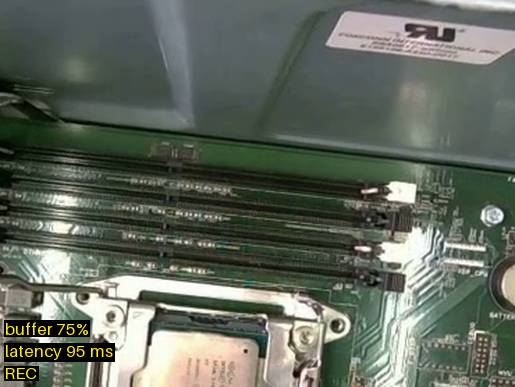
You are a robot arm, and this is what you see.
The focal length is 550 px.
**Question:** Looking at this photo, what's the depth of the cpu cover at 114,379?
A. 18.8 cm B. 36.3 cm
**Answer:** A.

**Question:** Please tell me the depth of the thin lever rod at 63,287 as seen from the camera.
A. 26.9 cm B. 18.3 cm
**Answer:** B.

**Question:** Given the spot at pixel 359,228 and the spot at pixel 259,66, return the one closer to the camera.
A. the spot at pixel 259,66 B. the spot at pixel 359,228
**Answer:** A.

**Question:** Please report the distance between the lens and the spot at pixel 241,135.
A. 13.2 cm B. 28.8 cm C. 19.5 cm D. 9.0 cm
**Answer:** C.

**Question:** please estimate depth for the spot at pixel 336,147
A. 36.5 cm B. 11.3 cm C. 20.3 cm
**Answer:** C.

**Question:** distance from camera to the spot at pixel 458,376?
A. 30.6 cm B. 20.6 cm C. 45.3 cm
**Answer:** B.

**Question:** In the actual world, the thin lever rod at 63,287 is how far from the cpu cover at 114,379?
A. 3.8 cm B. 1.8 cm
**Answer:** A.

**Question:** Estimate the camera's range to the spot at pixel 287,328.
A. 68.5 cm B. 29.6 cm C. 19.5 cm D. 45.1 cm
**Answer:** C.

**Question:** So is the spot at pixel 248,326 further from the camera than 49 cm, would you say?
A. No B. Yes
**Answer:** A.

